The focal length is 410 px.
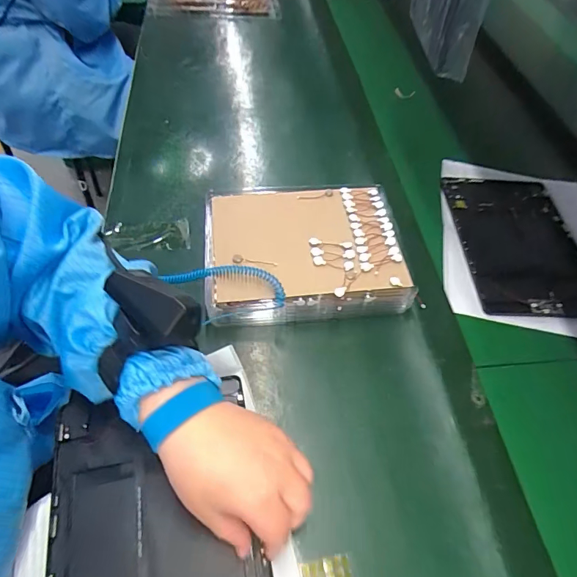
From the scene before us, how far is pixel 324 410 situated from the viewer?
383mm

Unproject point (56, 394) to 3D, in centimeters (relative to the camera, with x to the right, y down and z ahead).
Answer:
(-25.8, 11.8, 45.8)

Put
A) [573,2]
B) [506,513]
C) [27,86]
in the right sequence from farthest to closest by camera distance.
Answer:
1. [573,2]
2. [27,86]
3. [506,513]

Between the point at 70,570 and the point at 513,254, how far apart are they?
551 mm

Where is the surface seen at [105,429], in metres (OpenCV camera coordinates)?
(-0.156, 0.120, 0.347)

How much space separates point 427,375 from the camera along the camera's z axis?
1.311 feet

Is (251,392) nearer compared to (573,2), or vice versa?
(251,392)

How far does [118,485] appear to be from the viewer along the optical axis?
1.060ft

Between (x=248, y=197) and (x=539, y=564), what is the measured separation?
444 millimetres

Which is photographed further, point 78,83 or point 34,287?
point 78,83

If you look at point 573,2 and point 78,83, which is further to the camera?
point 573,2

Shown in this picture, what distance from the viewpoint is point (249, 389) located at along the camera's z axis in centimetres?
37.9

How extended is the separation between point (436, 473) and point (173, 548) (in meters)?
0.224

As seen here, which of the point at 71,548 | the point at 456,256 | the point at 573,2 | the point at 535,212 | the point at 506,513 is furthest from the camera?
the point at 573,2

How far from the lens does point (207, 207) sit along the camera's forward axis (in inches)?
19.83

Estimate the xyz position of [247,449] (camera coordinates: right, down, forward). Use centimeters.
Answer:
(-2.6, 10.2, 25.8)

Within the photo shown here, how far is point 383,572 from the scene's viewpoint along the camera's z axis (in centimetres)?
31.4

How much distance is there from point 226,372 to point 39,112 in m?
0.883

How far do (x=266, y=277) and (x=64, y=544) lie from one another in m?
0.272

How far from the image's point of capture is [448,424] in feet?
1.224

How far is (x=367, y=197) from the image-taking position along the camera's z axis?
49.8 cm

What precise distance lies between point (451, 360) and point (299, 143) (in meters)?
0.442

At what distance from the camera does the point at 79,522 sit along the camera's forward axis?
0.306 metres
